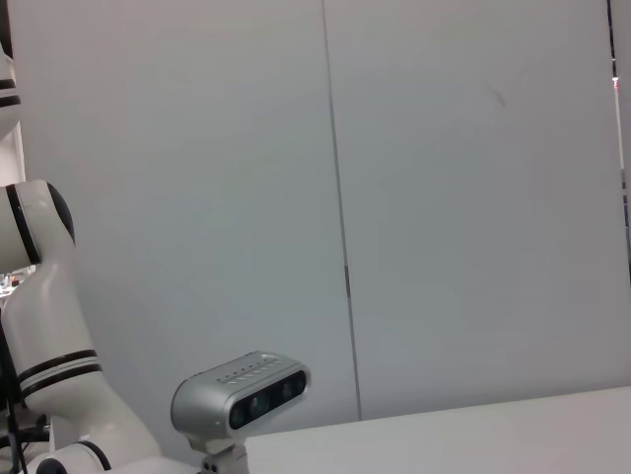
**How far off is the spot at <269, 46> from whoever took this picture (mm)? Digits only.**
848

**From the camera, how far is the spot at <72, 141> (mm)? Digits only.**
834

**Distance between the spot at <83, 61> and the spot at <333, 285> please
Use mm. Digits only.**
469

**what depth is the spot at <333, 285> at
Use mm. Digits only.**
880

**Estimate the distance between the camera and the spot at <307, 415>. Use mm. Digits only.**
887

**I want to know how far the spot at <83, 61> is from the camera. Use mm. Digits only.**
828

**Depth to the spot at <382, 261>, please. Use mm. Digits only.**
883

